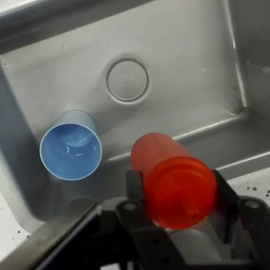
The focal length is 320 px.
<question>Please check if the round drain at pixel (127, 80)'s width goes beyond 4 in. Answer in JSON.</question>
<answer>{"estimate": false}</answer>
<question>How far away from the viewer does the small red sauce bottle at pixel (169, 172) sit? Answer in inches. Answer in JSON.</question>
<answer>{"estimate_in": 5.6}</answer>
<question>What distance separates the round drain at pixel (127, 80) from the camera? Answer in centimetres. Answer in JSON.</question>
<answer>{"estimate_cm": 29.6}</answer>
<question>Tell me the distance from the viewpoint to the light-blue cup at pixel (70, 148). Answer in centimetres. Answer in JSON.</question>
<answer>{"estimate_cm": 28.7}</answer>
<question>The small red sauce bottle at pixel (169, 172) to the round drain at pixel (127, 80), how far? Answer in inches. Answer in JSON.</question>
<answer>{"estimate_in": 6.8}</answer>
